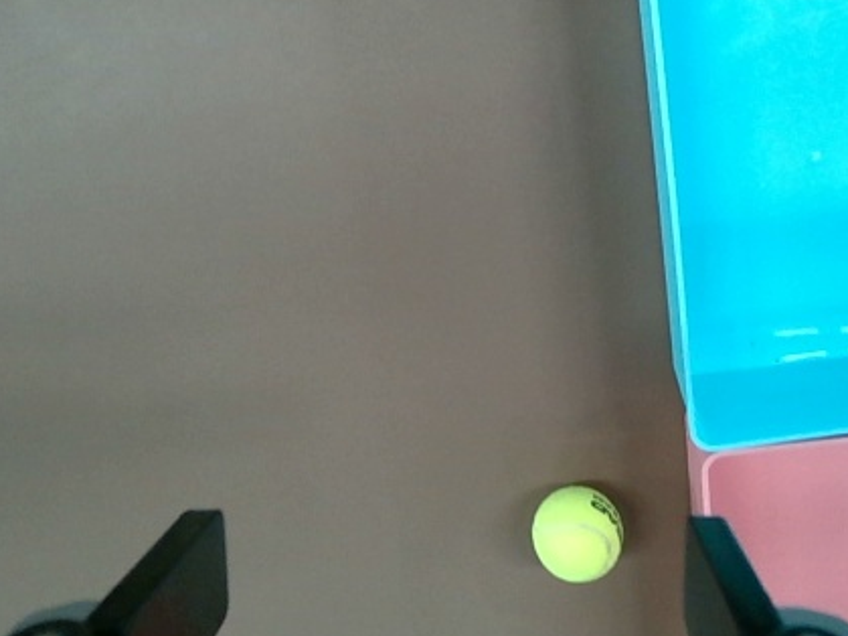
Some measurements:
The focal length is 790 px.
The camera is separated from the ball by 53cm.
The span of the ball from edge to edge is 7cm.
